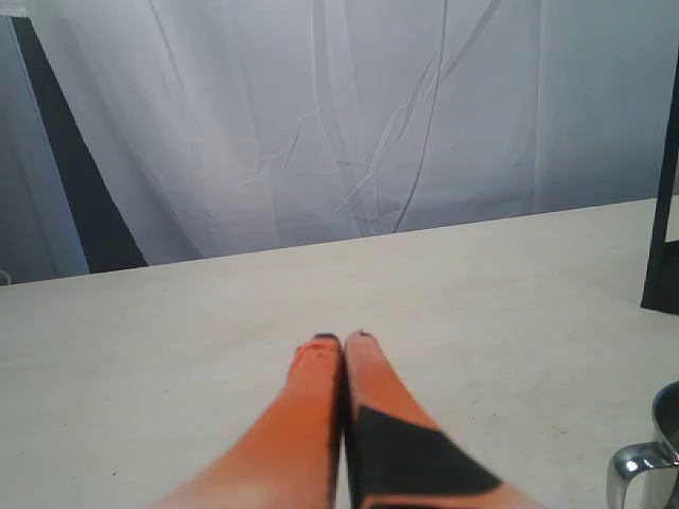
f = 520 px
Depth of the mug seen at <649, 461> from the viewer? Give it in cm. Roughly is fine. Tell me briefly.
I'd say 25 cm.
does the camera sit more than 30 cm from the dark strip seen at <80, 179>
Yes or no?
Yes.
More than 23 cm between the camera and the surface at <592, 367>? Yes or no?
Yes.
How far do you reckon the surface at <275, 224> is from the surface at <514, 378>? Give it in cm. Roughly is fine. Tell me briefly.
I'd say 44 cm.
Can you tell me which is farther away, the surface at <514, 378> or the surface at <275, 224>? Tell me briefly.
The surface at <275, 224> is farther.
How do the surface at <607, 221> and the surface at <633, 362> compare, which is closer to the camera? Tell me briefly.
The surface at <633, 362> sits closer.
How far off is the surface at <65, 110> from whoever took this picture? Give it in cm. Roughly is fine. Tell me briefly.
70 cm.
